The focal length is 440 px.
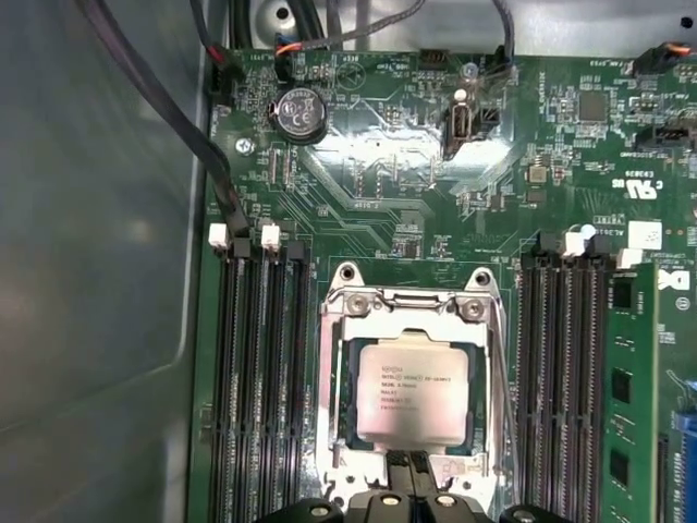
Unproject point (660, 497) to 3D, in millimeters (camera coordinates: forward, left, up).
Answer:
(170, -124, -92)

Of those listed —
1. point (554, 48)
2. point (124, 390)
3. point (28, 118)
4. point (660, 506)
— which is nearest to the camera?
point (28, 118)

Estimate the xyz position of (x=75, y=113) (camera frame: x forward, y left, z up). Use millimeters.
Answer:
(106, 67, 38)

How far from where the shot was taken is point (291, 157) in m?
0.18

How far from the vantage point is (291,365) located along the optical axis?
0.582 ft

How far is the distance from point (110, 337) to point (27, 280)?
0.04 meters

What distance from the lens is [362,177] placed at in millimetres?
182

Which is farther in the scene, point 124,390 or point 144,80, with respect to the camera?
point 124,390

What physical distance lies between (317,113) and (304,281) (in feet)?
0.23

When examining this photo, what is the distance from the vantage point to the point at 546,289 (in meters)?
0.17

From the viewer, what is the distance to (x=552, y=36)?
0.20m

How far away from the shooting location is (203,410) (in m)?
0.18

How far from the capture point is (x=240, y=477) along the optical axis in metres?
0.18

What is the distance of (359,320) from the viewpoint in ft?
0.57

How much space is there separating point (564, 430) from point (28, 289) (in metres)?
0.18

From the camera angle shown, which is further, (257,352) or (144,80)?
(257,352)

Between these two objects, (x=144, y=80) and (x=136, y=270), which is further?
(x=136, y=270)

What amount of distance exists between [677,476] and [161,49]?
0.25m

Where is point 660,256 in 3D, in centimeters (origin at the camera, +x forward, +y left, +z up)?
(17.6, -12.8, 0.4)

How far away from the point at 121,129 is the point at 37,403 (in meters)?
0.08

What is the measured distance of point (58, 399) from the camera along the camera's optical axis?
105mm

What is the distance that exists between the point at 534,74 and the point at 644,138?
0.05m

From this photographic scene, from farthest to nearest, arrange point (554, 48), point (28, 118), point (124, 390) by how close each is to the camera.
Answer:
point (554, 48) → point (124, 390) → point (28, 118)
